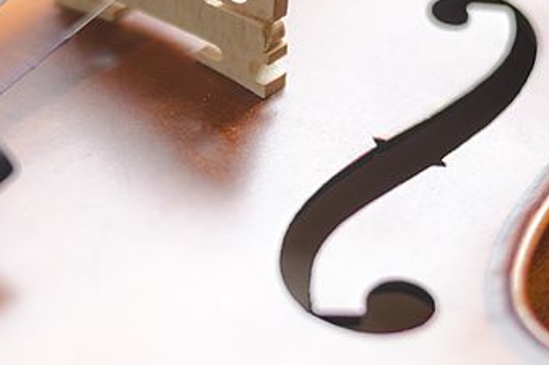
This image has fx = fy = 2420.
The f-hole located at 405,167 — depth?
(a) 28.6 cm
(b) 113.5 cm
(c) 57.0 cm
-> (a)
